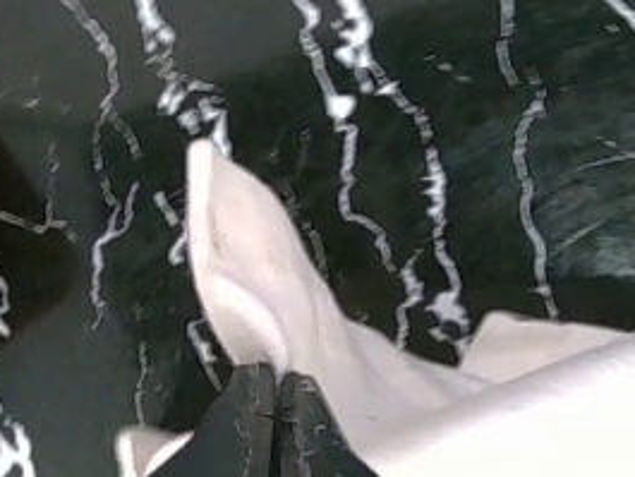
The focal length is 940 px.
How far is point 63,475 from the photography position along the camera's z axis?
1.008 feet

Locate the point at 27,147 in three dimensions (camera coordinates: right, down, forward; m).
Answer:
(-0.094, -0.029, 0.302)

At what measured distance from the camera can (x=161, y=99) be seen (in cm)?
29.5

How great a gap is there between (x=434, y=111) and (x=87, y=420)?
0.150 m

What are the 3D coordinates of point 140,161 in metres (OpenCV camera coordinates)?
(-0.056, -0.024, 0.297)

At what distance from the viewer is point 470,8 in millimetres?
280

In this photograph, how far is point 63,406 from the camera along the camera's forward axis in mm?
306

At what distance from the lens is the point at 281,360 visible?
0.148 metres

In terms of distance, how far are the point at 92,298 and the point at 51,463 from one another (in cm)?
5.8

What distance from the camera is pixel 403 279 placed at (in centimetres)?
28.7

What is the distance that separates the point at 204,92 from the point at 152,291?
0.065 m

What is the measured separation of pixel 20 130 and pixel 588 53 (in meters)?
0.178

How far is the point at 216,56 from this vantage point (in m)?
0.291

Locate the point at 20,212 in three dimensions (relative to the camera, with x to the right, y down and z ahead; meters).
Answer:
(-0.097, -0.008, 0.304)

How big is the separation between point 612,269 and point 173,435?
0.479 ft

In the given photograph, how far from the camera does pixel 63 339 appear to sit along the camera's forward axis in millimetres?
304

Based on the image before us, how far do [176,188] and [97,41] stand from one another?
53 millimetres

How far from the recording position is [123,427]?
0.996 feet
